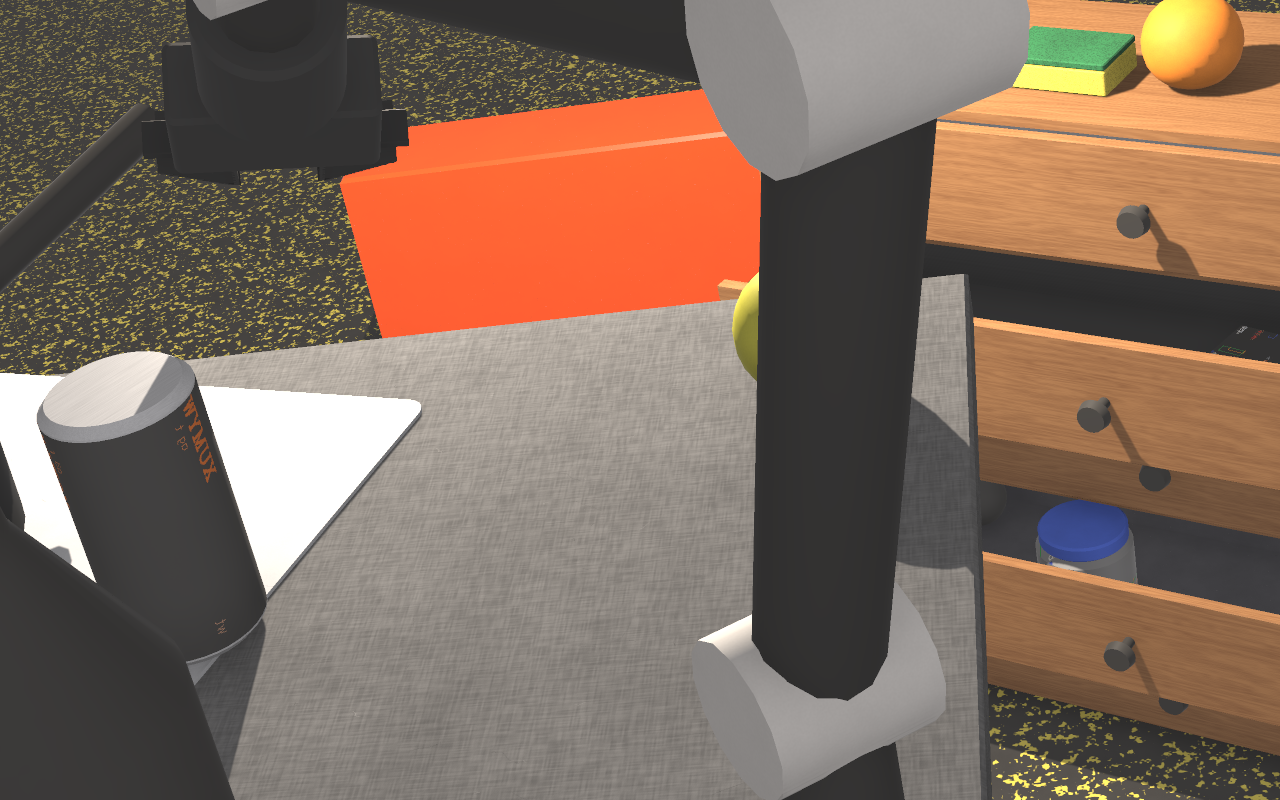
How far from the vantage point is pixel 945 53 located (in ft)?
1.652

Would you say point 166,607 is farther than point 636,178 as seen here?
No

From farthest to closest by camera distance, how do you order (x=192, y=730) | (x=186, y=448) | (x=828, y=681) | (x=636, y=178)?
(x=636, y=178) > (x=186, y=448) > (x=828, y=681) > (x=192, y=730)

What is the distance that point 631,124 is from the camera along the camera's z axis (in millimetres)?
2533

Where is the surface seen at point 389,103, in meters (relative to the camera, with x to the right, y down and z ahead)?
(-0.111, -0.131, 1.039)

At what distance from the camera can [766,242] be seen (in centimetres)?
56.2

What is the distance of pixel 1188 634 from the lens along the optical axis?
199.9cm

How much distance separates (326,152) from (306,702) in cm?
23.4

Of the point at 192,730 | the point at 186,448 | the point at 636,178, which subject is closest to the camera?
the point at 192,730

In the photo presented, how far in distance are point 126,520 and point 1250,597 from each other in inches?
56.29

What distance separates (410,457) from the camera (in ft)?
3.644

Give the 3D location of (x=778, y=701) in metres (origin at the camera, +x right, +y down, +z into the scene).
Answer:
(0.040, 0.087, 0.673)

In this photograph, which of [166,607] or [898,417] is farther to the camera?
[166,607]

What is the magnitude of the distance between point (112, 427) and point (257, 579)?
10.9cm

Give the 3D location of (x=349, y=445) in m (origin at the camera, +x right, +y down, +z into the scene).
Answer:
(-0.140, 0.022, 1.127)

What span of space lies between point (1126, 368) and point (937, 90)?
1.412m

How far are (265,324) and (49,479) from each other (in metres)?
2.151

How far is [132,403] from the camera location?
94.3 centimetres

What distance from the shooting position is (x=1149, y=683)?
205.5cm

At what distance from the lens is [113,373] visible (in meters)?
0.968

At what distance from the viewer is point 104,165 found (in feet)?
3.893

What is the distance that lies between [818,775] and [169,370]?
387 millimetres
